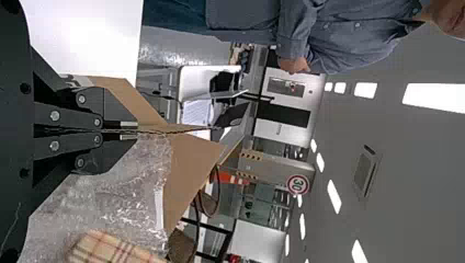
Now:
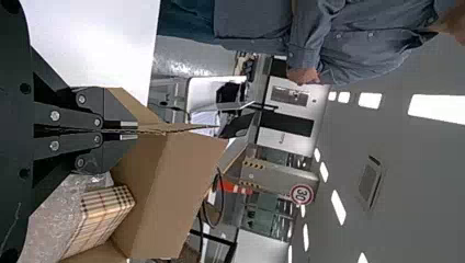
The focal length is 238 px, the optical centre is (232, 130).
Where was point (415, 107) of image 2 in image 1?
[409, 96]
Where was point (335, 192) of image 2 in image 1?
[330, 182]
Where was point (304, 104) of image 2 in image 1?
[300, 95]
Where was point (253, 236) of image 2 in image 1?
[251, 226]
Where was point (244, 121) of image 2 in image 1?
[238, 110]
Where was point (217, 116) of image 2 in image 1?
[211, 106]
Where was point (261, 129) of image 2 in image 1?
[258, 121]
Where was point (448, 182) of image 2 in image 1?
[440, 169]
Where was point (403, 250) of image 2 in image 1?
[395, 236]
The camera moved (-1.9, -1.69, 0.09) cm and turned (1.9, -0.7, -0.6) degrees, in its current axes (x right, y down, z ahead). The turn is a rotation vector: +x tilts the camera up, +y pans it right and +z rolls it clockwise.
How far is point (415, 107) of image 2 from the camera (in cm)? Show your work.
Same point in image 1: (409, 96)
Lens distortion: small
Without the rotation = (409, 96) rotated by (-1.9, 0.7, 0.6) degrees = (413, 106)
Parallax in x = 413 - 415 = -2 px, too small to triangulate
Estimated depth ~ 293.5 cm
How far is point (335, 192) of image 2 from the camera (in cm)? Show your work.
Same point in image 1: (330, 182)
Lens distortion: small
Without the rotation = (330, 182) rotated by (-1.9, 0.7, 0.6) degrees = (334, 192)
Parallax in x = 334 - 335 = -1 px, too small to triangulate
Estimated depth ~ 559.9 cm
